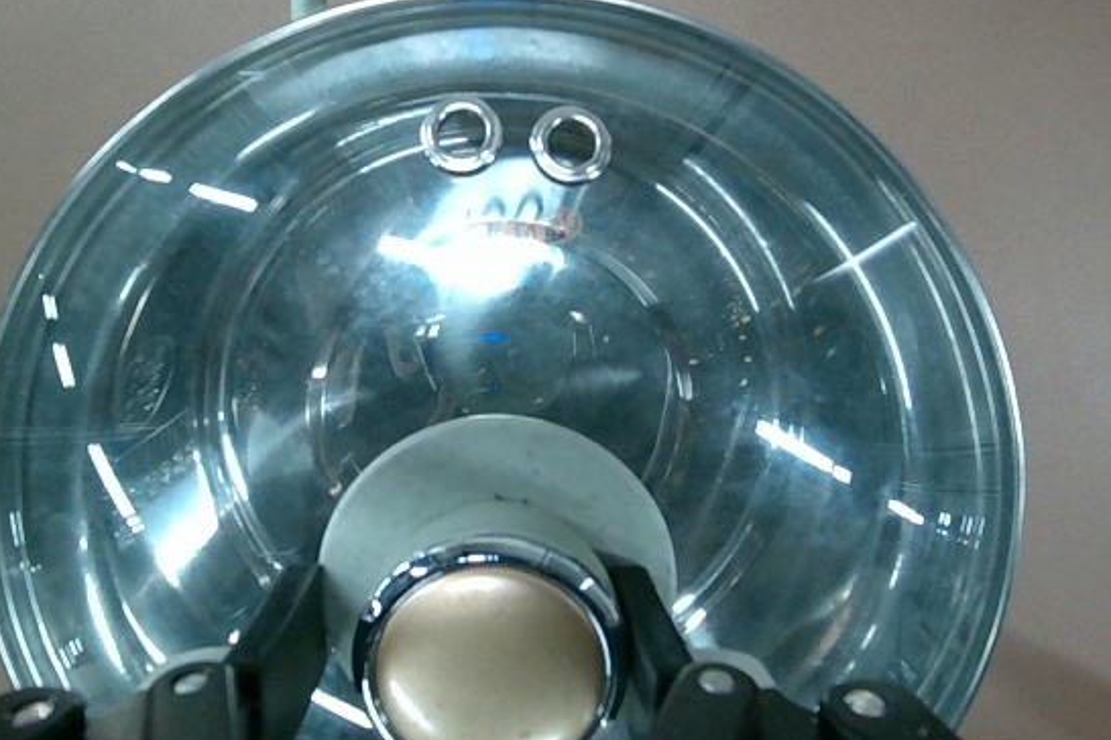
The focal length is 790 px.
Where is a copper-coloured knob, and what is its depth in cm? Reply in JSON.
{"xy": [481, 682], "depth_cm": 12.5}
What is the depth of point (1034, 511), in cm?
33.5
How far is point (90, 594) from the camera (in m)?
0.191
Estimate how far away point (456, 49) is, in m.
0.168
